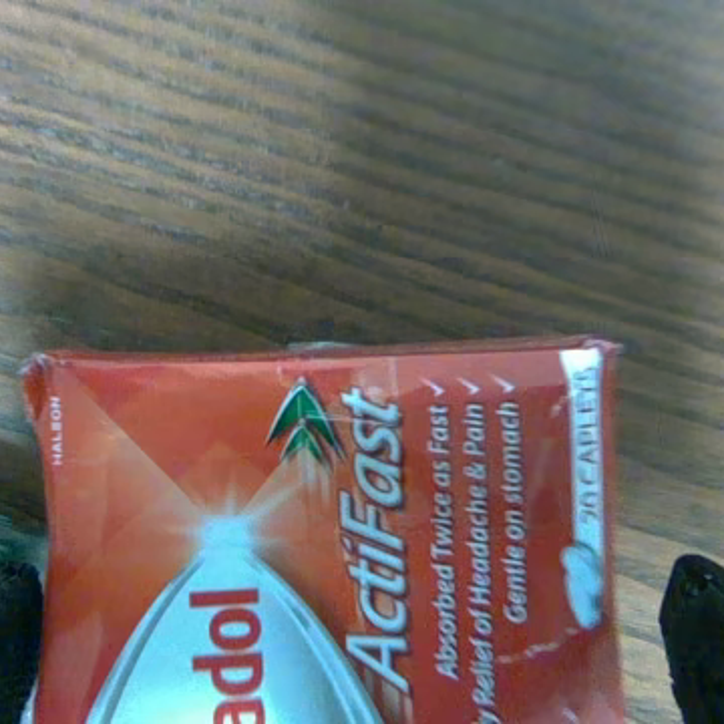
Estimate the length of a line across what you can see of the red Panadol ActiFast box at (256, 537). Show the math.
Physical span ≈ 7.7 cm
Edges: (52, 541), (611, 531)
Span in the image = √((611 − 52)² + (541 − 531)²) = 559 px
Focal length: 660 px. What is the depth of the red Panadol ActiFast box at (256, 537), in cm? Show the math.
Depth = focal length × physical span ÷ span in the image = 660 × 7.7 ÷ 559 = 9.1 cm
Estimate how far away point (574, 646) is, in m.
0.091
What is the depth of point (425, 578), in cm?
8.8
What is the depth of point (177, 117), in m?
0.120
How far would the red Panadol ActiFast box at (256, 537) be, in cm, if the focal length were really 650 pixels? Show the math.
Depth = focal length × physical span ÷ span in the image = 650 × 7.7 ÷ 559 = 9.0 cm
